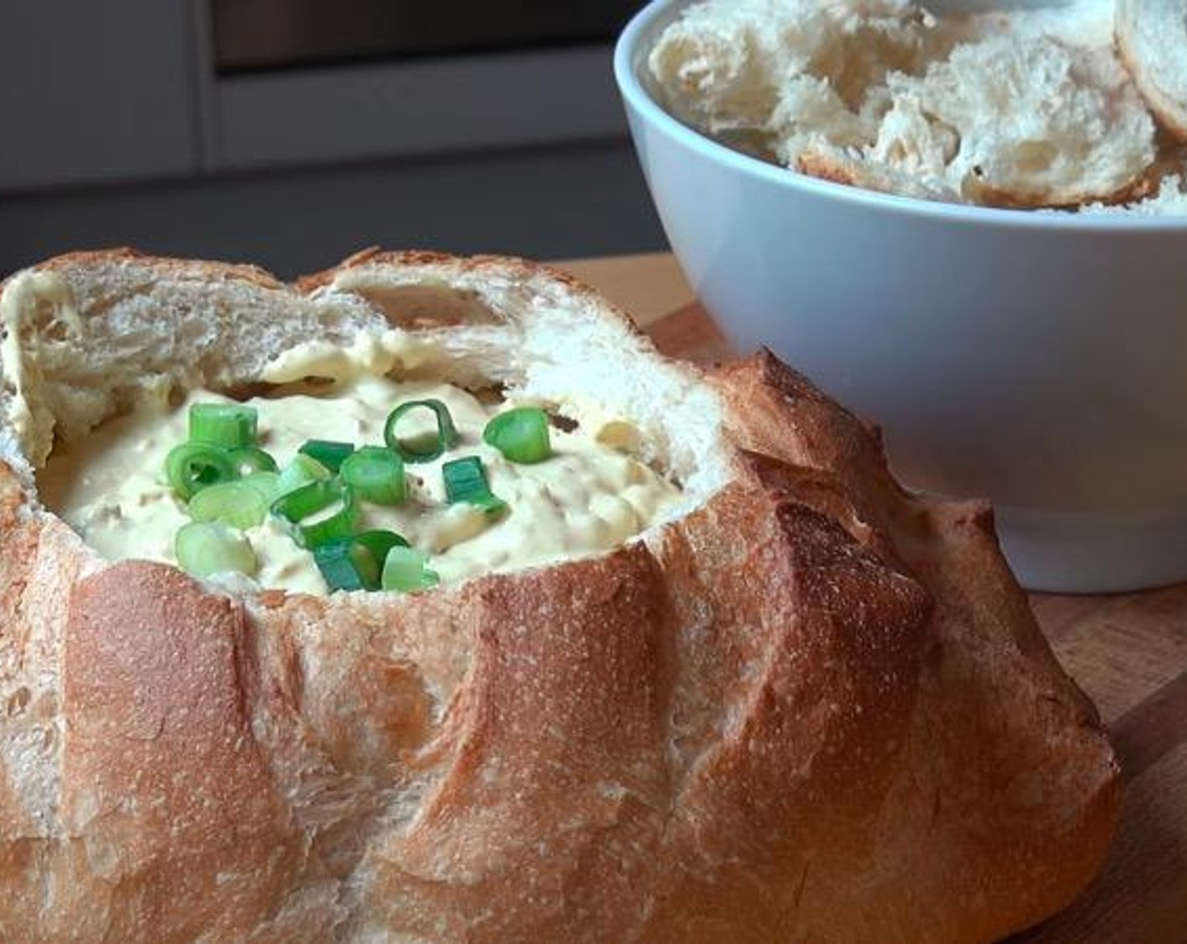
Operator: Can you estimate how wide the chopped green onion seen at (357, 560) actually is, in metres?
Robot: Probably around 0.010 m.
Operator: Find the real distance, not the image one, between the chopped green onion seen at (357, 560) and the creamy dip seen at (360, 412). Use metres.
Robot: Close to 0.063 m.
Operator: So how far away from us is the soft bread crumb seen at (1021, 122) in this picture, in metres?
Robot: The depth is 0.681 m.
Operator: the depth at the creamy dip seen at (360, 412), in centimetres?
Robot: Looks like 63.2 cm.
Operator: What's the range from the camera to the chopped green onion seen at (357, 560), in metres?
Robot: Maybe 0.575 m.
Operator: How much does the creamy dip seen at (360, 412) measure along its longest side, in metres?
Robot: 0.118 m end to end.
